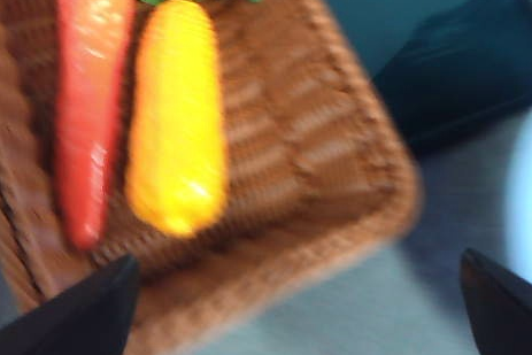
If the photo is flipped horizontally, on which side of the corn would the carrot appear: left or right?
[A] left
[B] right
B
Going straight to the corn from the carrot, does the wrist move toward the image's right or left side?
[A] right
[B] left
A
